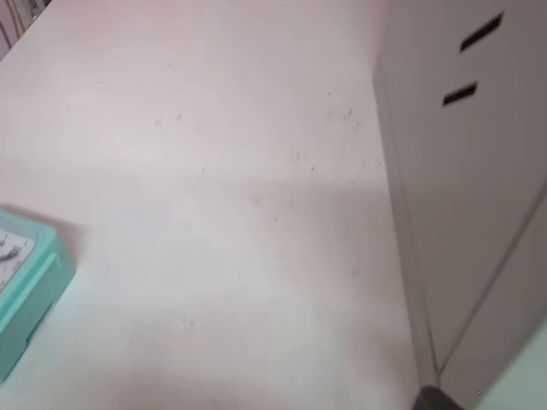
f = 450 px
Need the closer of the surface at 319,139 and the surface at 264,302 to the camera. Tell me briefly. That would be the surface at 264,302.
How far does the camera sit from the surface at 497,58? Tell me briefly. It's roughly 12.4 centimetres from the lens.
I want to know how far the surface at 360,26 is from the camera. Tell me briefly. The camera is 34.9 centimetres from the surface at 360,26.
I need the actual distance from the surface at 360,26 to the surface at 319,139, not the on-screen one. Tell me briefly. approx 12.8 centimetres
what is distance of the surface at 162,146 to the camera
Tell me briefly. It's roughly 26.5 centimetres from the lens.
So how far is the surface at 132,293 from the surface at 162,146? Tell me briefly. ~9.5 centimetres
From the camera, how far is the surface at 328,71? Tell me briefly. It's about 31.2 centimetres away.
